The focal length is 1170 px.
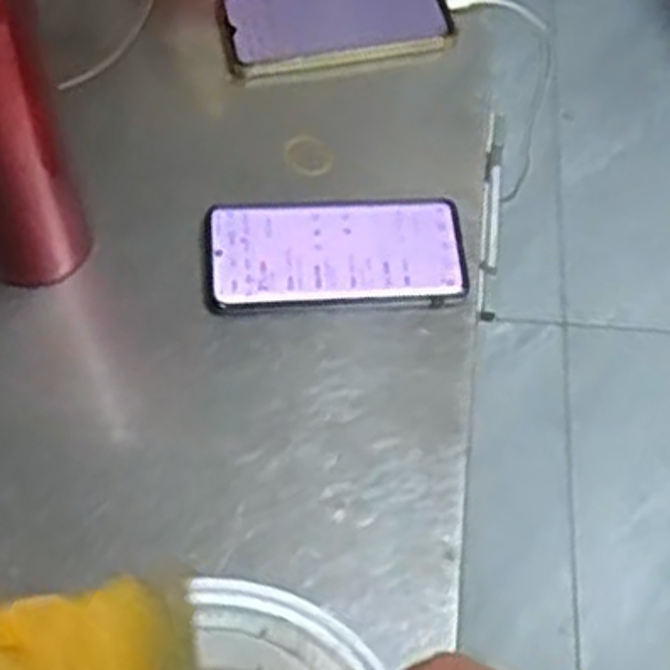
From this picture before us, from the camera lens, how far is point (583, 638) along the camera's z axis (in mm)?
1417

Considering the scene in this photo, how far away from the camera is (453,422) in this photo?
69.5 cm

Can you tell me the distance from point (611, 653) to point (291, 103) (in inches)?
32.69

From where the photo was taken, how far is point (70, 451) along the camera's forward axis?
0.671 m

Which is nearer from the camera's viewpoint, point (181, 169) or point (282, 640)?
point (282, 640)

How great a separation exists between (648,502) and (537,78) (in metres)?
0.646

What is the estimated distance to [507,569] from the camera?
1.448 m

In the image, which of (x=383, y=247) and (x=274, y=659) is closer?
(x=274, y=659)

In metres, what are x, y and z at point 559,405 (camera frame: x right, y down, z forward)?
(0.298, 0.094, 1.551)

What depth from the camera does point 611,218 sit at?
1687 millimetres

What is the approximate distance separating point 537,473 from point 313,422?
87.7 centimetres

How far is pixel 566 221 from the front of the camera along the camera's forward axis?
167.3 centimetres

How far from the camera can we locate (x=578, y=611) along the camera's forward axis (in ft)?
4.702

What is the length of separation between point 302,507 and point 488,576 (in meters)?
0.836

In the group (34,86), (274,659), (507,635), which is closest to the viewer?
(274,659)

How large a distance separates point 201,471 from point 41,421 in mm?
102

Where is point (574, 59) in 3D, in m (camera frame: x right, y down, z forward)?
(0.372, -0.427, 1.788)

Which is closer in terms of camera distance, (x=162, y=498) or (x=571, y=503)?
(x=162, y=498)

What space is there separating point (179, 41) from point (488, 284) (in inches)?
13.07

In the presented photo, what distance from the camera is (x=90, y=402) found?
691mm

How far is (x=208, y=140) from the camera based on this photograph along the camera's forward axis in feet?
3.126

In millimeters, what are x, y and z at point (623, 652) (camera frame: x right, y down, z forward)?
(346, 379, 1414)

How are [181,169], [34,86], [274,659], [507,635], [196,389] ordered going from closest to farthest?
1. [274,659]
2. [34,86]
3. [196,389]
4. [181,169]
5. [507,635]
